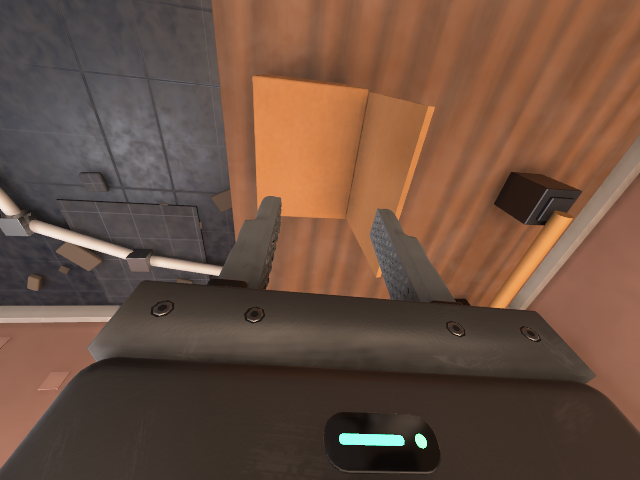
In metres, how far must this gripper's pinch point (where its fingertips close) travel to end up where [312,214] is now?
0.129

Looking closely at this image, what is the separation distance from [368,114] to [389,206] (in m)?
0.095

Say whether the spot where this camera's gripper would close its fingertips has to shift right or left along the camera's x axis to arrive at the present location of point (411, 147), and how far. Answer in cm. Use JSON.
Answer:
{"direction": "right", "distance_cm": 5.2}

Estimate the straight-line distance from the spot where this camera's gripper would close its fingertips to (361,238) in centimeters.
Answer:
9.4

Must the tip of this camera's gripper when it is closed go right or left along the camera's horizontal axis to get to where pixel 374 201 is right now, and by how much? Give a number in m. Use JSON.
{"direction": "right", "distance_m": 0.041}

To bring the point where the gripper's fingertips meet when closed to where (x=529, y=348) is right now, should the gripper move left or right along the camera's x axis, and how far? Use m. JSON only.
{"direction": "right", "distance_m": 0.047}

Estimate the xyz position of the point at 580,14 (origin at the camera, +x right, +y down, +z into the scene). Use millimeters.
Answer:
(296, -256, 282)

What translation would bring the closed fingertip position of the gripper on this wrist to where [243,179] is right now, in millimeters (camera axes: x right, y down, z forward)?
(-113, -72, 199)

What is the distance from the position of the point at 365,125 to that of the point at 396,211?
102mm

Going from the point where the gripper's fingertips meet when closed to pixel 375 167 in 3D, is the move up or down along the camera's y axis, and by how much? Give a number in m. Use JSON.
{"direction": "up", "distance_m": 0.046}

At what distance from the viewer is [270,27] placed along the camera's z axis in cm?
26.3

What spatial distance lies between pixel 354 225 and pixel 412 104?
12.8cm

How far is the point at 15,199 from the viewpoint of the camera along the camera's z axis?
3.652 feet

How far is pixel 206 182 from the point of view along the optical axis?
115.2cm

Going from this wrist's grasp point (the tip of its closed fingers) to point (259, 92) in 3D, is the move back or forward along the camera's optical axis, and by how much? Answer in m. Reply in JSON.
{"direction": "forward", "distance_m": 0.058}

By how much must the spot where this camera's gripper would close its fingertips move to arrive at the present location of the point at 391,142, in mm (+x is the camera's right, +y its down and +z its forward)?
(47, -56, 26)

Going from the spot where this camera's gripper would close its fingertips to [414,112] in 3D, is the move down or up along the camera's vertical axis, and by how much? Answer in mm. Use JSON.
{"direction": "up", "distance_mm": 63}

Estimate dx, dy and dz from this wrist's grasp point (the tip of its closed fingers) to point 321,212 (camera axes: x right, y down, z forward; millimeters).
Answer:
(-3, -17, 128)

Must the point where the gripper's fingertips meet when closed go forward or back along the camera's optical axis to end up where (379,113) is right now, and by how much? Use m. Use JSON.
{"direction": "forward", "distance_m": 0.046}

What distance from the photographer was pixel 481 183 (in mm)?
391
